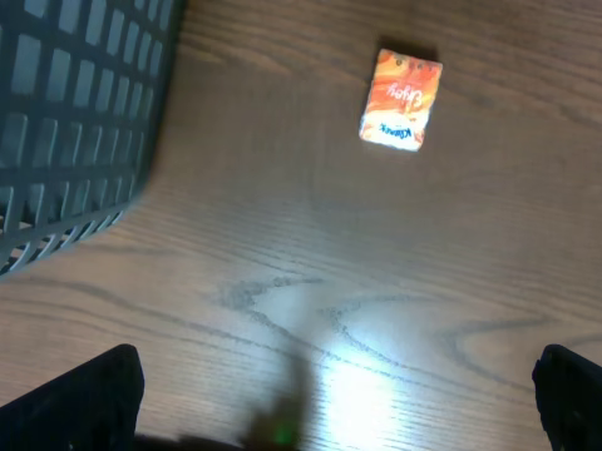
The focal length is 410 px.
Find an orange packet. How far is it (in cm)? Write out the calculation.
Location: (404, 83)
Edge pixels: (389, 145), (411, 58)
Size in the image = sqrt((411 - 389)**2 + (145 - 58)**2) = 90 px
True size ~ 7.3 cm
Distance from the camera = focal length * true size / size in the image = 410 * 7.3 / 90 = 33.3 cm
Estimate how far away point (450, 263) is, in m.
0.384
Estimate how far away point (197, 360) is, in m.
0.410
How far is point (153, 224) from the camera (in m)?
0.393
